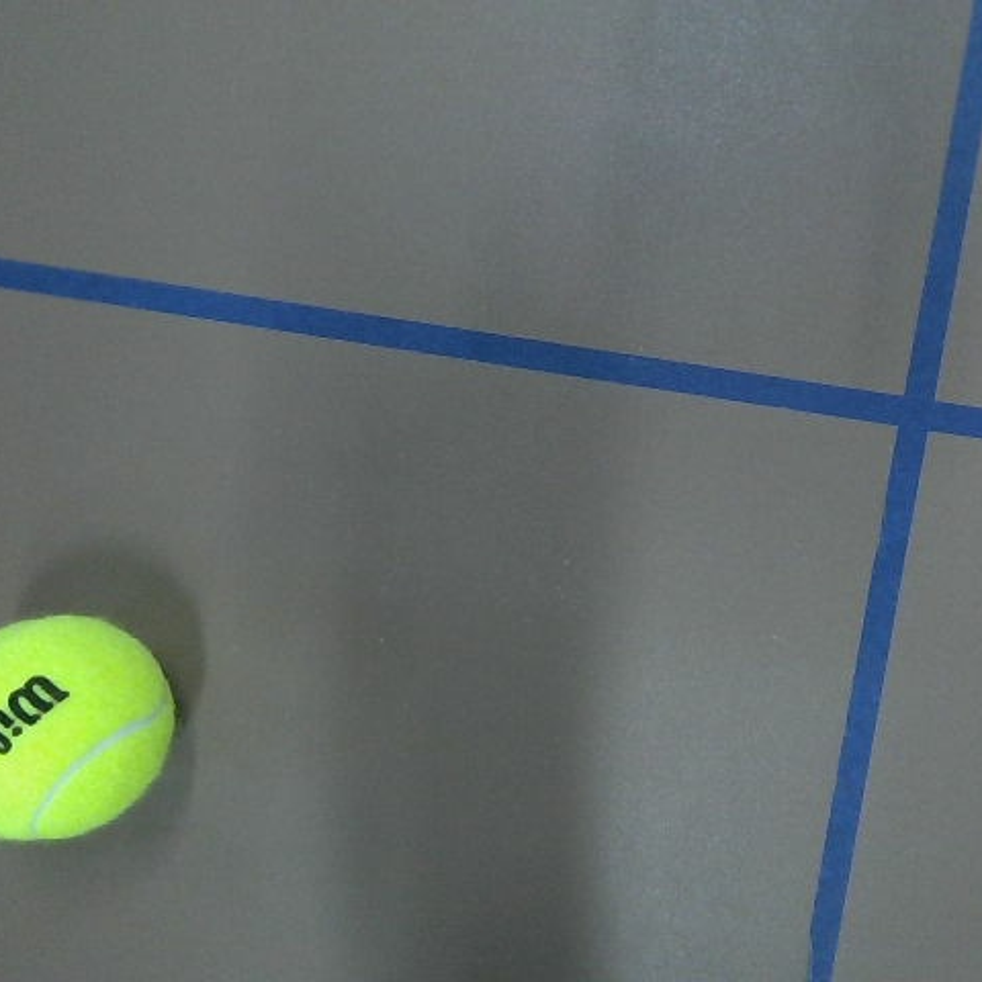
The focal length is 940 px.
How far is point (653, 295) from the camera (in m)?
0.317
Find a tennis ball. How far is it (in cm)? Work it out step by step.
Location: (62, 696)
Edge pixels: (64, 616), (64, 837)
Size in the image = 837 - 616 = 221 px
Real size ≈ 6.6 cm
Depth = focal length · real size / size in the image = 940 · 6.6 / 221 = 28.1 cm
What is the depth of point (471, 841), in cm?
32.9
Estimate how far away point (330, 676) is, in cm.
32.9
